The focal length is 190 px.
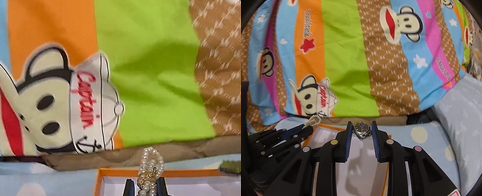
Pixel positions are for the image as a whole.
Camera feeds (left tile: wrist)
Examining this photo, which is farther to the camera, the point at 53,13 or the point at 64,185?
the point at 53,13

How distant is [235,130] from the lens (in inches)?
10.92

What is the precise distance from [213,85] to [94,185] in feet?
0.777

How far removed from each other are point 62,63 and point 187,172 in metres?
0.221

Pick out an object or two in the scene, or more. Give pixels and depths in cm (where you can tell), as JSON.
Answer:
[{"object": "watch", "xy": [235, 167]}, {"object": "striped monkey-print quilt", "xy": [144, 45], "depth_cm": 26.1}]

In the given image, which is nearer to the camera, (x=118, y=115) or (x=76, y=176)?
(x=76, y=176)

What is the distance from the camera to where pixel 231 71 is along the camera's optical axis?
0.282m

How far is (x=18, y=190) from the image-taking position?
196 mm

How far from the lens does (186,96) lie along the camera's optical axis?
0.290 meters

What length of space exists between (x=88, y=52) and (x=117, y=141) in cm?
13.7

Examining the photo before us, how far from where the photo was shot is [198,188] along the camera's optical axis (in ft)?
0.596

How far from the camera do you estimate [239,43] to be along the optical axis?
274mm

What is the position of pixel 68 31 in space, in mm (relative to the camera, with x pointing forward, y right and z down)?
(251, -76, -98)

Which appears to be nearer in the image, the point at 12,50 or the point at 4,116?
the point at 12,50

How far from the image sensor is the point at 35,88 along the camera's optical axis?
244 millimetres

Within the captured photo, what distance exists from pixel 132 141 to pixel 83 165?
0.268 ft

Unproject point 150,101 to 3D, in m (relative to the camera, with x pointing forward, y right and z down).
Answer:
(0.289, 0.046, 0.005)

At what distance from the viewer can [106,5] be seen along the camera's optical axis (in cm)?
25.5
